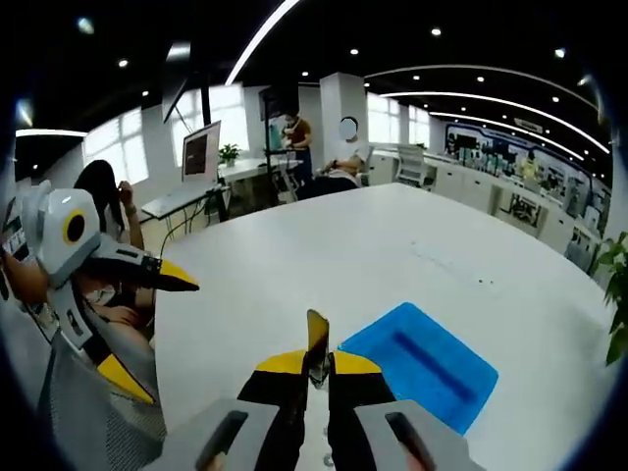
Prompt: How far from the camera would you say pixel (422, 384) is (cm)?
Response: About 19.3 centimetres

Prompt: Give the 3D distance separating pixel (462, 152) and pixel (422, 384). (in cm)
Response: About 524.6 centimetres

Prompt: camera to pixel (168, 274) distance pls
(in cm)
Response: About 17.3 centimetres

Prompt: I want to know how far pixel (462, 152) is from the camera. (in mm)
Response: About 3526 millimetres

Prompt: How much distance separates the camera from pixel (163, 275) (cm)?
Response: About 17.0 centimetres

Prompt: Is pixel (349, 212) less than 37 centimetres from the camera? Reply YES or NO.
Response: NO

